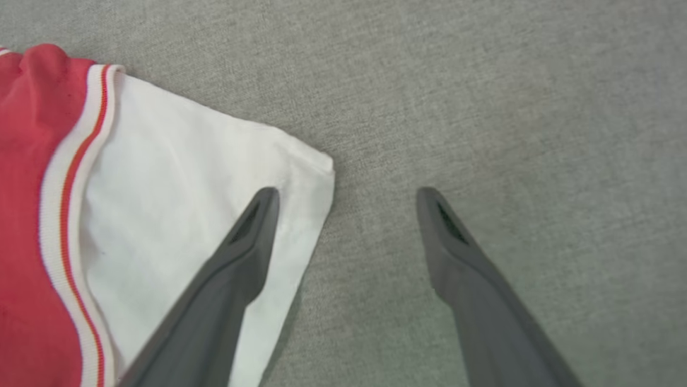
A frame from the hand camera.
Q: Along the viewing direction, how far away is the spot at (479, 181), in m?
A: about 0.13 m
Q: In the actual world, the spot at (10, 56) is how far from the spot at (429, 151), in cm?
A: about 21 cm
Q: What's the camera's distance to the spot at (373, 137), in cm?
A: about 14 cm
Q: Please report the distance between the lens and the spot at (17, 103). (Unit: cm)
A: about 15 cm
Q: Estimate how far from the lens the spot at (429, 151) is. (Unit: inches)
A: about 5 in
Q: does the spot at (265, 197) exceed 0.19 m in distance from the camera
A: no
